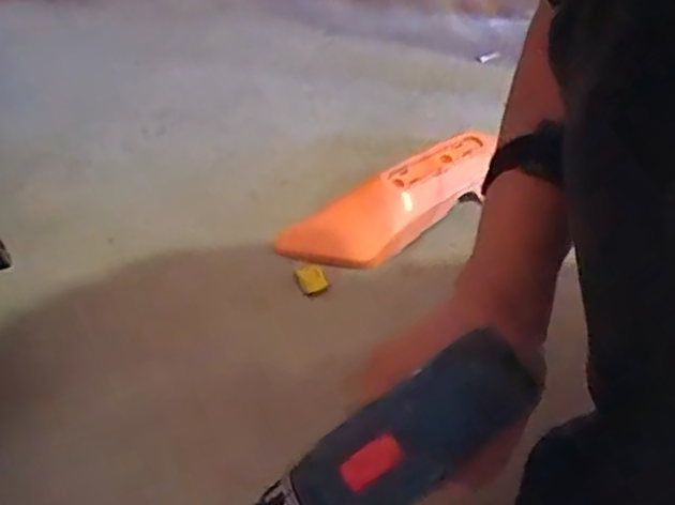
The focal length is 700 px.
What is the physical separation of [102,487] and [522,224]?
0.390 metres

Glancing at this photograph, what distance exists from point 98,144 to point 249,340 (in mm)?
592

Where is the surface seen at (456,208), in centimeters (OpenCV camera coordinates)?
(13.4, -5.0, 79.2)

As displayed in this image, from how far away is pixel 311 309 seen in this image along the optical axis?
71.4cm

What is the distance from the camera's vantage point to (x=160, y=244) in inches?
49.64

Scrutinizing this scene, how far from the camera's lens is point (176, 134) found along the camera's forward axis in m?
1.203

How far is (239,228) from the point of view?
1.390m

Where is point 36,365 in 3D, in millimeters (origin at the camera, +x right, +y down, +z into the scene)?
(-254, 96, 596)

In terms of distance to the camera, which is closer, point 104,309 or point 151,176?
point 104,309

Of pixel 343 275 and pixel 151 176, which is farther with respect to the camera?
pixel 151 176

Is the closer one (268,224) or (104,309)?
(104,309)

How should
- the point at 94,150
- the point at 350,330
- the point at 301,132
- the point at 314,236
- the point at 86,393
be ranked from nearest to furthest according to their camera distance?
the point at 86,393 → the point at 350,330 → the point at 314,236 → the point at 94,150 → the point at 301,132

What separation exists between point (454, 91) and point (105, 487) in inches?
46.63

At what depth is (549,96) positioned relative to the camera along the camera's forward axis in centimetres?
42.0

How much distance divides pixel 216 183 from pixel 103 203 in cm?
26.4

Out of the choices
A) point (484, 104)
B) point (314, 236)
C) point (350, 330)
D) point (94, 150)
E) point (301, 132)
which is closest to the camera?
point (350, 330)

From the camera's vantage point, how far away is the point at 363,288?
73.5 centimetres

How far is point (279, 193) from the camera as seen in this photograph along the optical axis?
1.411m

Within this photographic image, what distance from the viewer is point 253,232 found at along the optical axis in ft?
4.682

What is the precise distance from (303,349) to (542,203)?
328 millimetres

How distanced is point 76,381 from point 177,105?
0.680 m

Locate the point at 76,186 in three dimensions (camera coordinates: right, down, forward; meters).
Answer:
(-0.385, -0.097, 1.040)

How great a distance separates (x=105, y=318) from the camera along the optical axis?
0.652 meters
